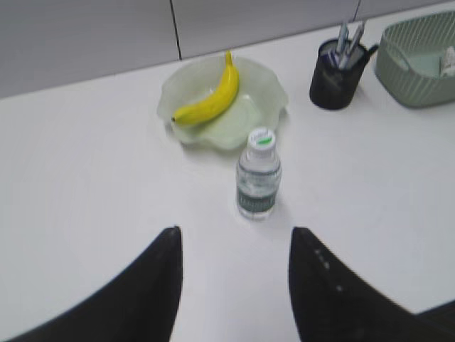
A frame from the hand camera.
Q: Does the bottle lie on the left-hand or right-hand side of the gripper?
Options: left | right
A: right
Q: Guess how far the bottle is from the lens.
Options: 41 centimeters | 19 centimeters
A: 41 centimeters
